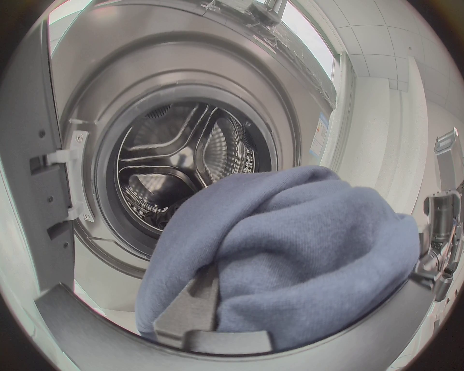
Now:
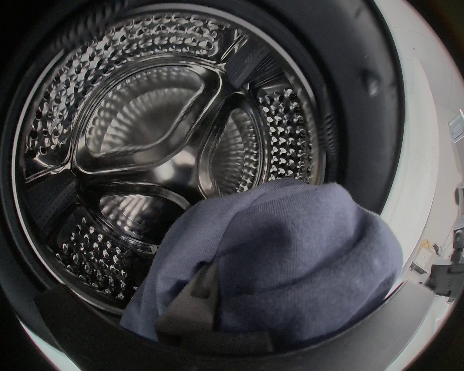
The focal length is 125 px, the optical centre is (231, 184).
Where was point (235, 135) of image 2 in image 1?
[220, 135]
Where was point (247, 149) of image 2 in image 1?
[230, 144]
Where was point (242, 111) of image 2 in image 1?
[224, 119]
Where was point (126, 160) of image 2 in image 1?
[150, 153]
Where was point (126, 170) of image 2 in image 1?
[150, 158]
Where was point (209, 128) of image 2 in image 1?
[202, 132]
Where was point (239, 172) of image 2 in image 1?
[223, 161]
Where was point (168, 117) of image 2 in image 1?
[176, 126]
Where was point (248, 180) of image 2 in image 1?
[230, 167]
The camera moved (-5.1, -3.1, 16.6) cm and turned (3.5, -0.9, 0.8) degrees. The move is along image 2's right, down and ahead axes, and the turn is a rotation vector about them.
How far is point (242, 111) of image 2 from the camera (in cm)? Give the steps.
In image 1: (224, 119)
Lens distortion: too large to triangulate
Estimated depth: about 30.7 cm
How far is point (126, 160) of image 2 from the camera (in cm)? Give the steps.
In image 1: (150, 153)
Lens distortion: too large to triangulate
Estimated depth: about 20.1 cm
